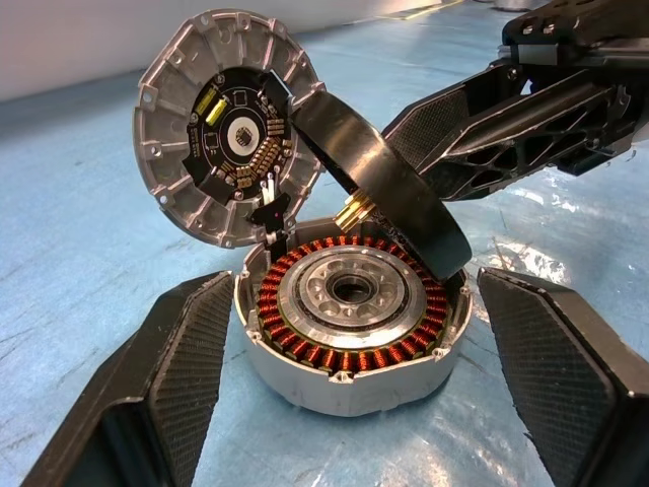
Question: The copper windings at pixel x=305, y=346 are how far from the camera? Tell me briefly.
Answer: Somewhere near 12.5 cm.

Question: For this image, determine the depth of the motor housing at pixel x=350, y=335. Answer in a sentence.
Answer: I'd say 12.8 cm.

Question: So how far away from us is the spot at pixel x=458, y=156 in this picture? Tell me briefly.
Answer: Around 11.1 cm.

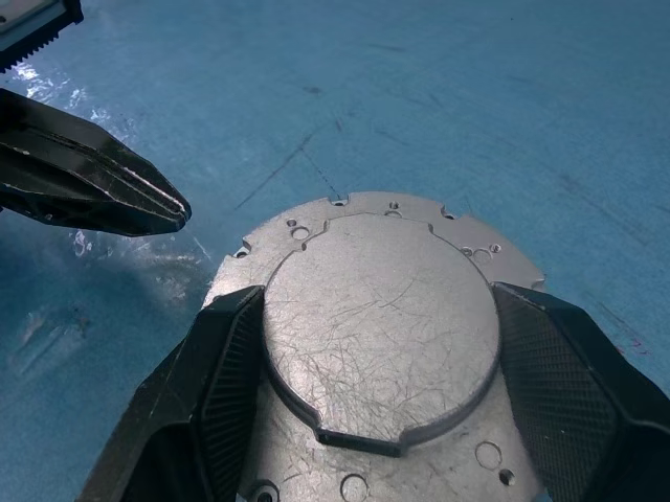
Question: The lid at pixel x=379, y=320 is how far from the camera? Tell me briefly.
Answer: Somewhere near 9.3 cm.

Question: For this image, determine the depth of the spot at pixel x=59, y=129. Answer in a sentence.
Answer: I'd say 12.1 cm.

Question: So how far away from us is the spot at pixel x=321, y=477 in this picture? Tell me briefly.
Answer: Around 7.5 cm.

